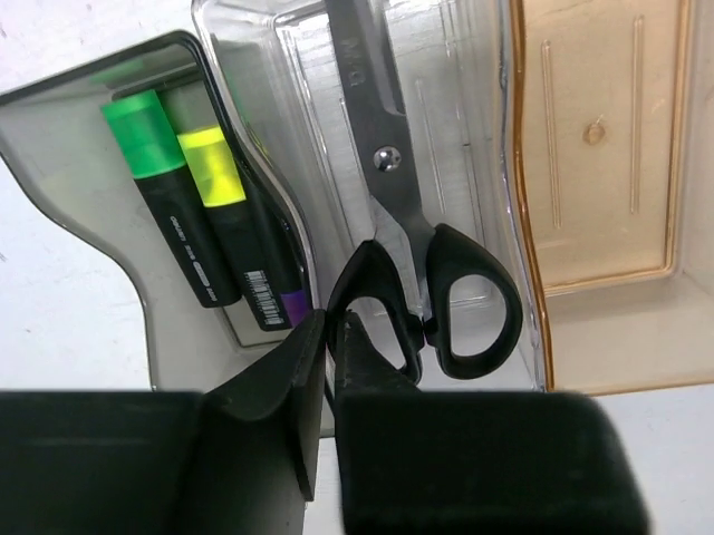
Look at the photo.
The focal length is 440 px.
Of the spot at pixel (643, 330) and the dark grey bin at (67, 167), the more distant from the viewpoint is the spot at pixel (643, 330).
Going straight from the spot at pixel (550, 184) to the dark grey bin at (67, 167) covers 0.20 m.
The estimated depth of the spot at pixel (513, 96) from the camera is 0.12 m.
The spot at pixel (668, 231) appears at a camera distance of 0.20 m.
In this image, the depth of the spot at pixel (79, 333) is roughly 0.27 m.
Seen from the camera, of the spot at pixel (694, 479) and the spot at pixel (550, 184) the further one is the spot at pixel (694, 479).
